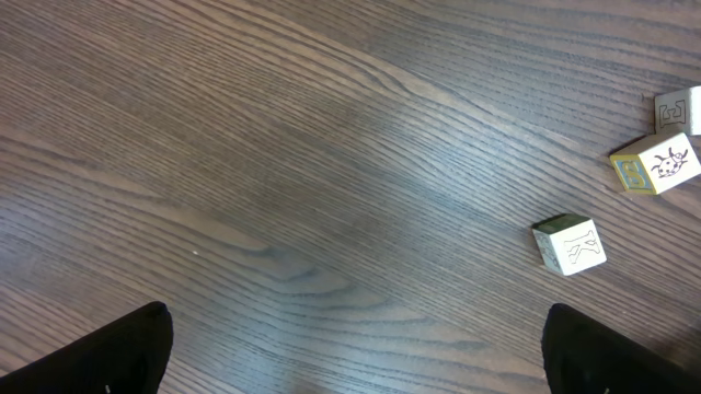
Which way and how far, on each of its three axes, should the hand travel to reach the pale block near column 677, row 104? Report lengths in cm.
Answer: 21.4 cm to the right / 2.5 cm up / 16.5 cm forward.
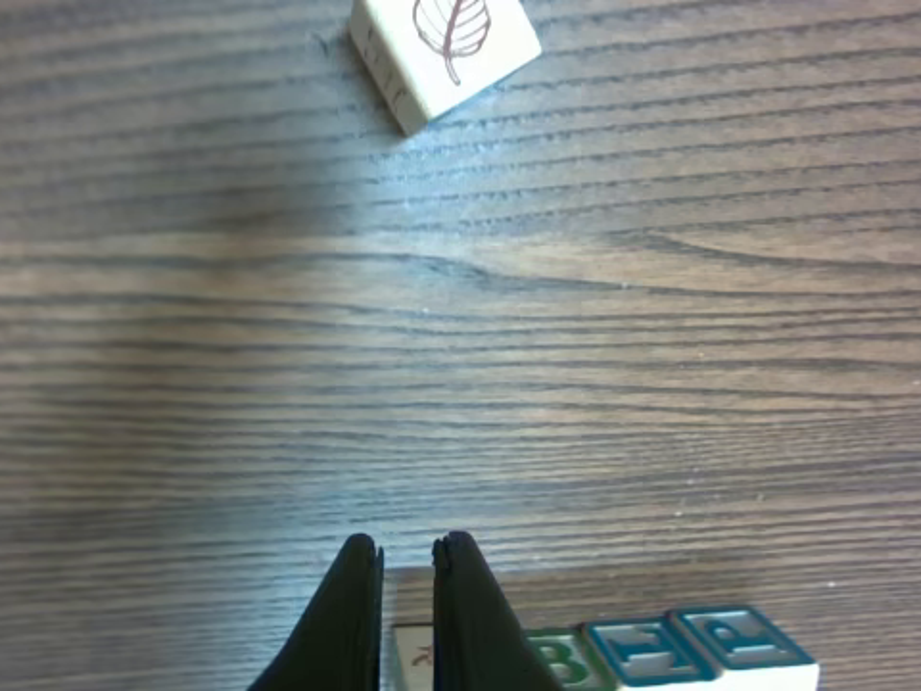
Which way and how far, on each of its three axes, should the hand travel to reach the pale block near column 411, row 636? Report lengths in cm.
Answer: 0.4 cm to the right / 8.9 cm down / 6.0 cm forward.
